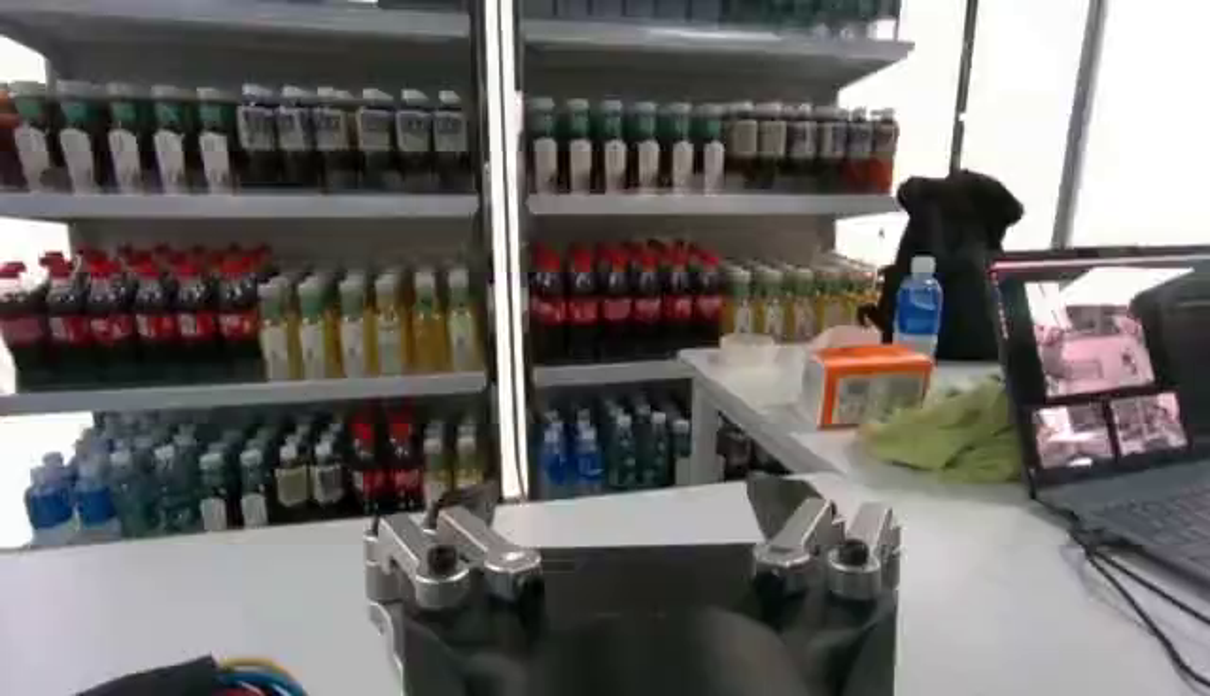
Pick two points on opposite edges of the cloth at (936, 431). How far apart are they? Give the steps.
True size ≈ 8.9 cm
Edge pixels: (927, 399), (951, 479)
Apparent size = √((951 − 927)² + (479 − 399)²) = 84 px
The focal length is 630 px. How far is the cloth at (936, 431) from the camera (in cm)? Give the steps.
Depth = focal length × true size / apparent size = 630 × 8.9 / 84 = 66.8 cm
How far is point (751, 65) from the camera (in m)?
1.460
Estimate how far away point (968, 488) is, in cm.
63.2
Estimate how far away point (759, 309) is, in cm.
142.3
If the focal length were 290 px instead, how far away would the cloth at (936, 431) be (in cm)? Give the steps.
Depth = focal length × true size / apparent size = 290 × 8.9 / 84 = 30.7 cm
